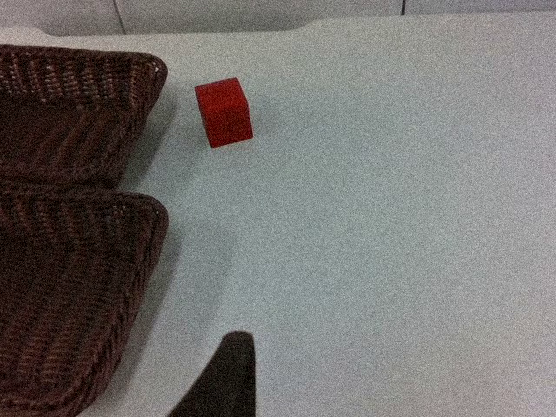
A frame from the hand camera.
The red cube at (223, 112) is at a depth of 55.2 centimeters.
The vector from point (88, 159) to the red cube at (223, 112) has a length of 15.2 centimeters.
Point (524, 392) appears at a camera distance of 38.4 centimeters.
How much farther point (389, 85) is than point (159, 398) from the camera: 22.5 centimeters.
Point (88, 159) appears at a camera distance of 56.2 centimeters.
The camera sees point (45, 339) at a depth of 43.0 centimeters.
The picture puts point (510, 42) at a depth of 66.3 centimeters.
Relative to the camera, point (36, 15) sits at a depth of 77.1 centimeters.
